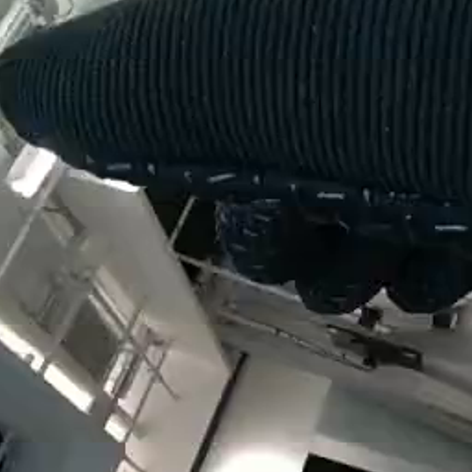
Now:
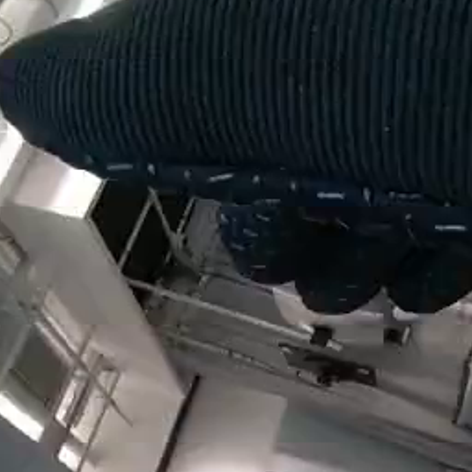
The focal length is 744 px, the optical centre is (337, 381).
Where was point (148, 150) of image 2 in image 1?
on the gripper
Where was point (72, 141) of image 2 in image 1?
on the gripper
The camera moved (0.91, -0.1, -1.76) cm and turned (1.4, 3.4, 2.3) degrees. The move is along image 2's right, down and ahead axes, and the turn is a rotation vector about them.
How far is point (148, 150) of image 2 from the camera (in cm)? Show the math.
Same point in image 1: it moves with the camera, so can't triangulate
Estimated depth ≈ 10.5 cm
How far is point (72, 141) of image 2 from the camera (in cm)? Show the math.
Same point in image 1: it moves with the camera, so can't triangulate
Estimated depth ≈ 10.8 cm
